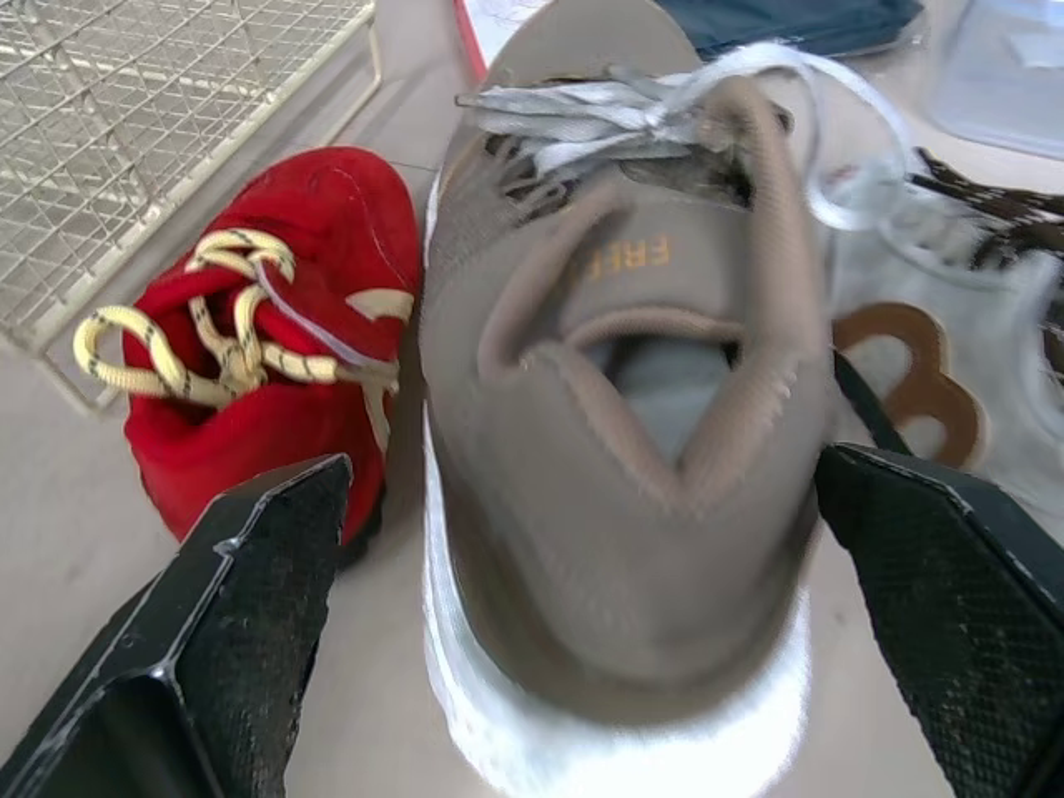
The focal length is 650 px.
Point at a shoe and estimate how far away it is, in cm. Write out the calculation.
Location: (260, 348)
Endpoints: (79, 327), (396, 355)
Apparent size = sqrt((396 - 79)**2 + (355 - 327)**2) = 318 px
True size ~ 7.2 cm
Depth = focal length * true size / apparent size = 650 * 7.2 / 318 = 14.7 cm
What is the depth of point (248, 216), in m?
0.182
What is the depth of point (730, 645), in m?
0.085
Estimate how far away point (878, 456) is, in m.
0.082
